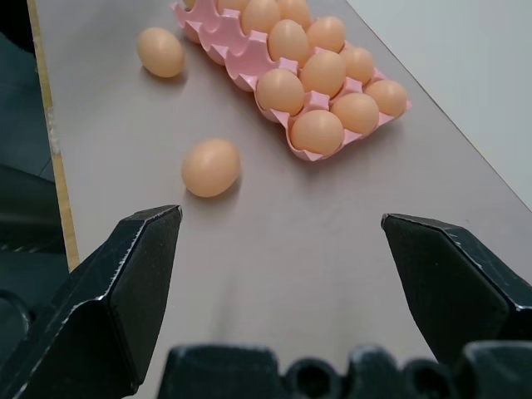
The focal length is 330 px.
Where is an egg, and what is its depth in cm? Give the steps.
Position in the image: (160, 49)
Endpoints: (148, 28), (172, 76)
Size in the image = sqrt((172 - 148)^2 + (76 - 28)^2) = 54 px
True size ≈ 4.8 cm
Depth = focal length * true size / size in the image = 330 * 4.8 / 54 = 29.3 cm
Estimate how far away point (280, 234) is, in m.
0.240
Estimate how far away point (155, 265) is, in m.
0.077
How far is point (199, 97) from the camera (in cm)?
30.5
